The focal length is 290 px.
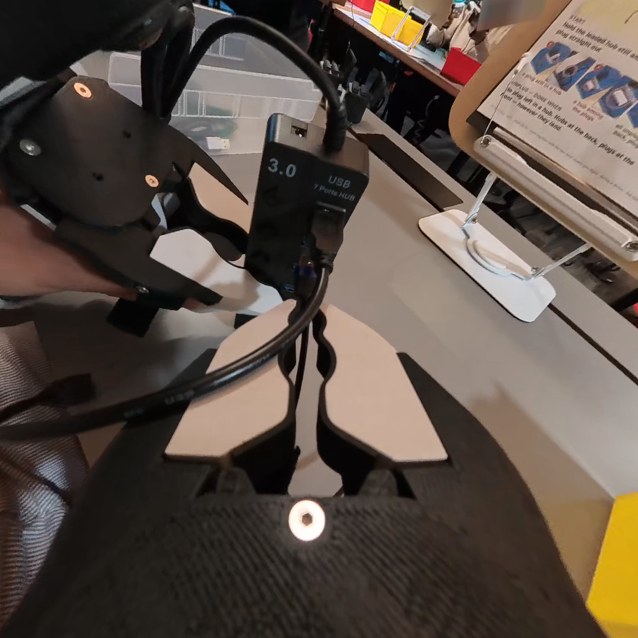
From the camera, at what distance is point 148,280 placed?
129 mm

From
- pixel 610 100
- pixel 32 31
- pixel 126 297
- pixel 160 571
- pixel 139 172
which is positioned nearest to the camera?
pixel 160 571

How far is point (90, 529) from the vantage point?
50 millimetres

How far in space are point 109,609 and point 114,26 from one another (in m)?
0.119

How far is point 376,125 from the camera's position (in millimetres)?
701

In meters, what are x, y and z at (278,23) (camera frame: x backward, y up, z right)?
(-0.724, 0.740, -0.104)

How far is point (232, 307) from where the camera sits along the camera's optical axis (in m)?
0.165

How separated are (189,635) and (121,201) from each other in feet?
0.476

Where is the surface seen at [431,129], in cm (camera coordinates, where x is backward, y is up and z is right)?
(-183.4, 118.0, 68.7)

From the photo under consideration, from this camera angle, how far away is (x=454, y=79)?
1608mm

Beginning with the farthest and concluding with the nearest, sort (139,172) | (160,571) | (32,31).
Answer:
1. (139,172)
2. (32,31)
3. (160,571)

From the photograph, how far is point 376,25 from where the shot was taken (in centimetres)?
180.0

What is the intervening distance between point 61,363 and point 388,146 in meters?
0.696

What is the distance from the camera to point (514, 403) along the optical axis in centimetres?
32.0

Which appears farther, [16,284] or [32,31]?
[16,284]

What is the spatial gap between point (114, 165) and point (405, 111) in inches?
90.14

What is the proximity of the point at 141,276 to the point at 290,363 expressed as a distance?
3.16 inches

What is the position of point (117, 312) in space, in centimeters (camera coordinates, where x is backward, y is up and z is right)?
(-17.1, 0.4, -12.3)

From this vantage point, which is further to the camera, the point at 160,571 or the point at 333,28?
the point at 333,28

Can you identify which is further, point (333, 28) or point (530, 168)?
point (333, 28)

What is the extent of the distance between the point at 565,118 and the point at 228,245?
39.0 cm

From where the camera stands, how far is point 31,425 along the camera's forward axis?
0.267 ft

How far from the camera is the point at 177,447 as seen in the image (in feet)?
0.211
